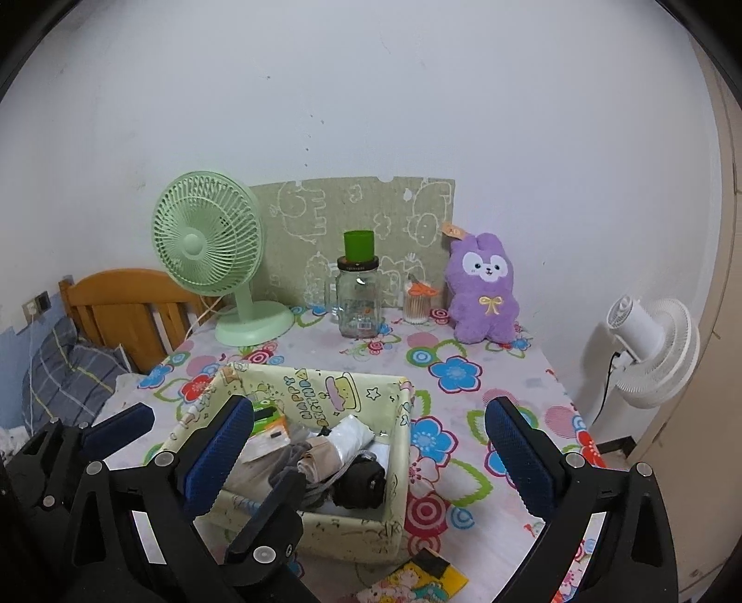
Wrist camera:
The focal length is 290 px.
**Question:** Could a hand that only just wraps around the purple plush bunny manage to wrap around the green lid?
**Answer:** yes

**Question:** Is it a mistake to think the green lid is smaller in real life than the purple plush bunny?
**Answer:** no

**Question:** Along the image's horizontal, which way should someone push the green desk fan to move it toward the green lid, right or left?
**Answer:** right

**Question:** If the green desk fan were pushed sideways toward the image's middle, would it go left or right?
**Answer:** right

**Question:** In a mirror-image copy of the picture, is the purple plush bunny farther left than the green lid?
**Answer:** yes

